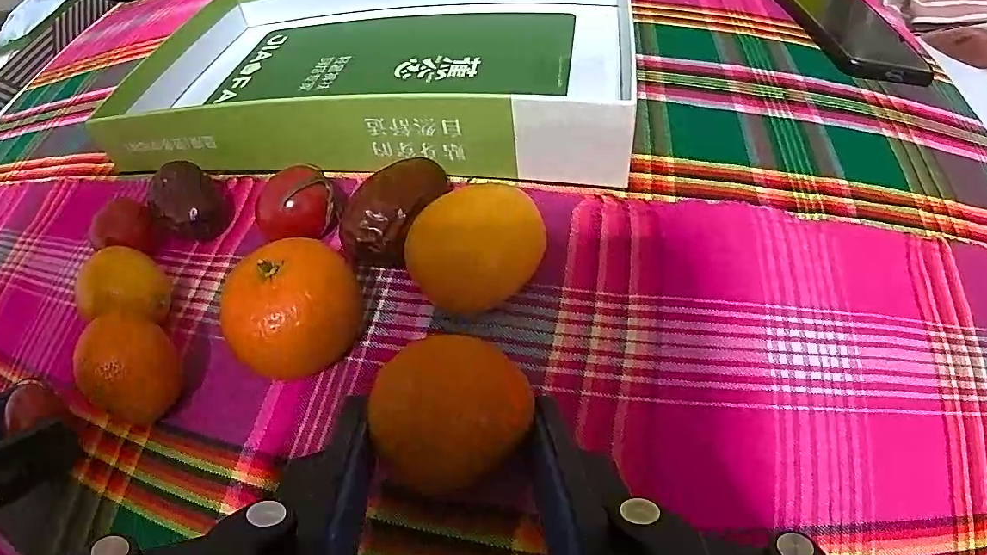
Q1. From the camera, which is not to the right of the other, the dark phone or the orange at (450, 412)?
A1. The orange

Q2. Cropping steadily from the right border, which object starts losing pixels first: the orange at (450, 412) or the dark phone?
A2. The dark phone

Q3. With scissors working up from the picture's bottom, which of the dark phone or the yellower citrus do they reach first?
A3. The yellower citrus

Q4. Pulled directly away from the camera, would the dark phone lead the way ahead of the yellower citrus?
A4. Yes

